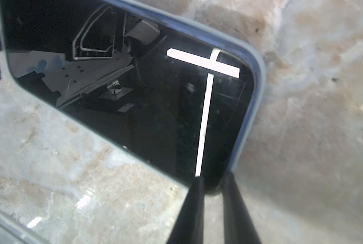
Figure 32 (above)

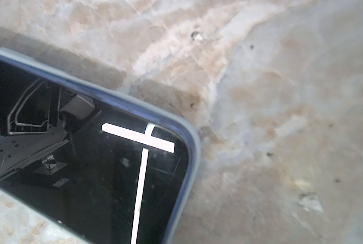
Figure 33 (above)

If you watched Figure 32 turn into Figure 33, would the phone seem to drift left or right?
left
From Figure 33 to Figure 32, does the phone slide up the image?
yes
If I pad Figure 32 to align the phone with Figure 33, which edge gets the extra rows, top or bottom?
top
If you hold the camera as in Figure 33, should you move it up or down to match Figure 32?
down
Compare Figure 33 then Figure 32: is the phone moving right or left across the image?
right
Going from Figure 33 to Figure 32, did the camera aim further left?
yes
